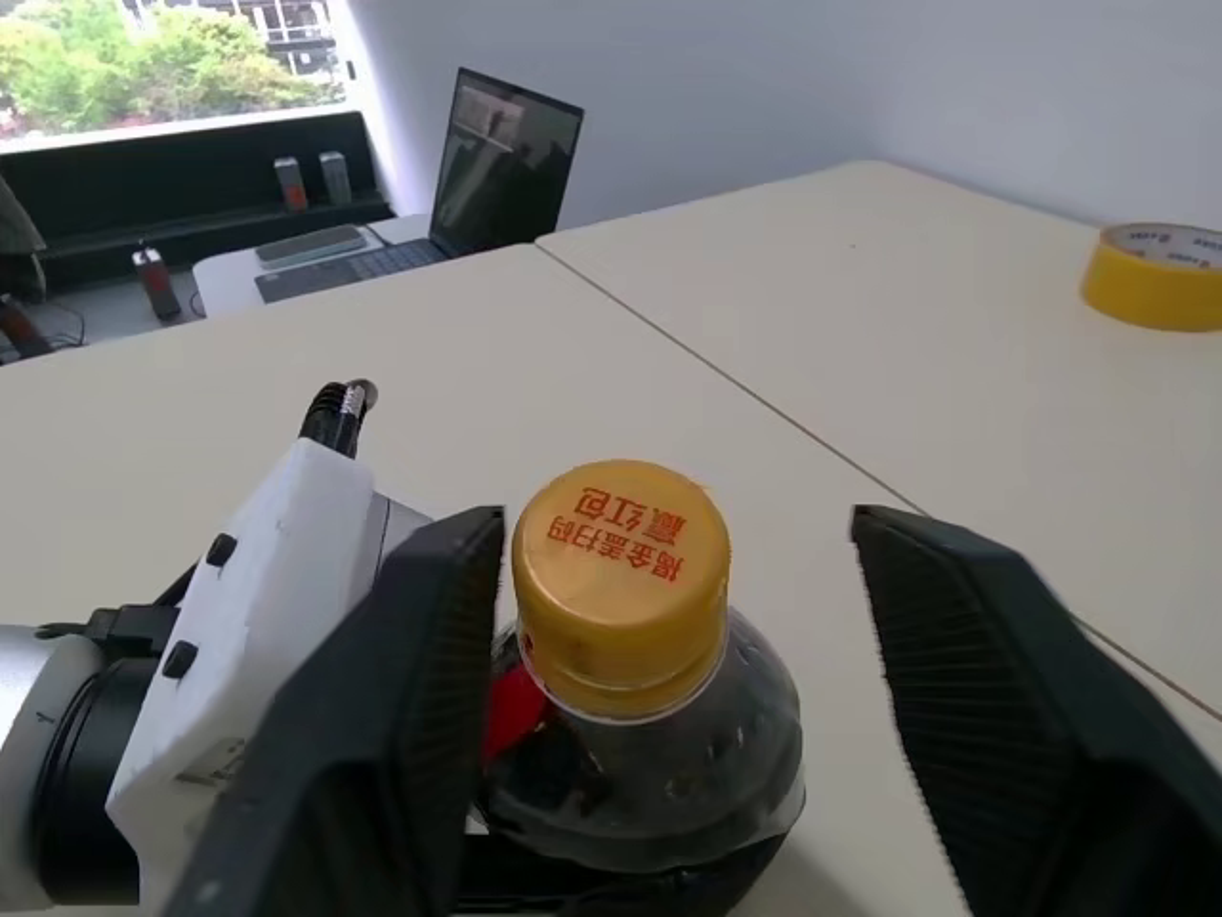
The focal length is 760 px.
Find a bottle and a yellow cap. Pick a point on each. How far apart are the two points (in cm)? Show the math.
Bottle: pixel (642, 749), depth ≈ 11.3 cm
Yellow cap: pixel (621, 545), depth ≈ 9.8 cm
Offset in the image plane ≈ 3.3 cm
Depth offset = 11.3 - 9.8 = 1.5 cm
Distance = √(offset in the image plane² + depth offset²) = √(3.3² + 1.5²) = 3.6 cm
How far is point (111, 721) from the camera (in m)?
0.14
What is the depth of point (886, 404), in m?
0.39
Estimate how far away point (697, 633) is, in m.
0.10
